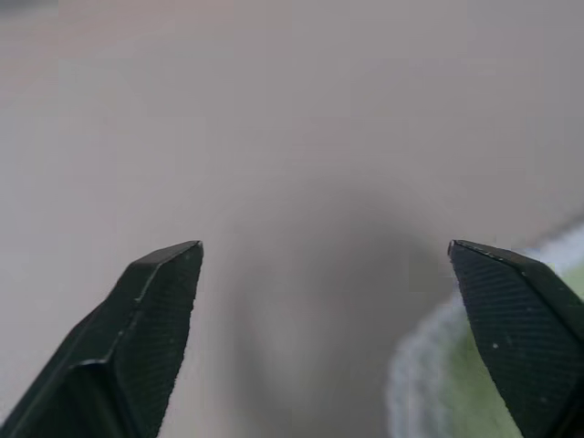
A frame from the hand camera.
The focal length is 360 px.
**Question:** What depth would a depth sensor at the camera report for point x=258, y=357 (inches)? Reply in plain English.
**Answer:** It's 5.2 in away.

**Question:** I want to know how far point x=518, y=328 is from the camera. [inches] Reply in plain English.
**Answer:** It's 2.8 in away.

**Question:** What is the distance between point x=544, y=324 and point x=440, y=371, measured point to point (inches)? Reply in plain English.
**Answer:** Best guess: 2.1 in.

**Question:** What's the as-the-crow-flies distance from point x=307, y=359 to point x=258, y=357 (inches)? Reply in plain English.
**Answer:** Roughly 0.7 in.

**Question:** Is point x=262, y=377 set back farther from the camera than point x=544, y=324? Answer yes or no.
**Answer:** Yes.

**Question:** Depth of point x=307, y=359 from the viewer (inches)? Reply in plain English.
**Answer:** Its depth is about 5.1 in.

